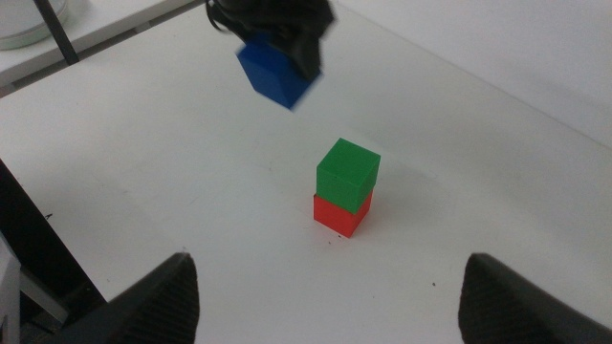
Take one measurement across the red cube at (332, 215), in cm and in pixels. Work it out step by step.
True size ≈ 6.2 cm
Opposite edges: (314, 217), (366, 214)
Size in the image = √((366 - 314)² + (217 - 214)²) = 52 px
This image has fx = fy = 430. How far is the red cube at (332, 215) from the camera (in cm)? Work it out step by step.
Distance from the camera = focal length · true size / size in the image = 430 · 6.2 / 52 = 51.3 cm
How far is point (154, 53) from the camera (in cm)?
71.6
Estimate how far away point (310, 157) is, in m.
0.585
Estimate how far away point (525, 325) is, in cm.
8.6
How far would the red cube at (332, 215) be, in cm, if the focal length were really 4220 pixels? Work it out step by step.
Distance from the camera = focal length · true size / size in the image = 4220 · 6.2 / 52 = 503.2 cm
